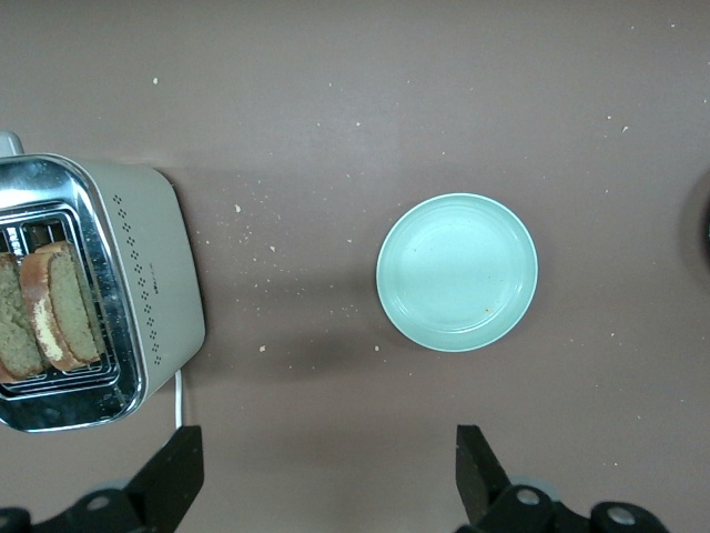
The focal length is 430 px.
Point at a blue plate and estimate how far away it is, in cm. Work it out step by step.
Position in the image: (457, 263)
Edge pixels: (376, 272), (537, 272)
Size in pixels = 537 − 376 = 161 px
True size ≈ 19.9 cm
Depth = focal length × true size / size in pixels = 430 × 19.9 / 161 = 53.1 cm
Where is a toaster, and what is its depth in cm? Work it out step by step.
Position in the image: (117, 211)
Edge pixels: (102, 162), (102, 423)
Size in pixels = 423 − 162 = 261 px
True size ≈ 24.1 cm
Depth = focal length × true size / size in pixels = 430 × 24.1 / 261 = 39.7 cm
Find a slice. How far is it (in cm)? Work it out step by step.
Position in the image: (56, 289)
Edge pixels: (42, 248), (78, 366)
Size in pixels = √((78 − 42)² + (366 − 248)²) = 123 px
True size ≈ 9.9 cm
Depth = focal length × true size / size in pixels = 430 × 9.9 / 123 = 34.6 cm
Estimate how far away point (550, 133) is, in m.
0.519
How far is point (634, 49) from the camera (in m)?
0.502
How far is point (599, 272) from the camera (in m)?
0.550
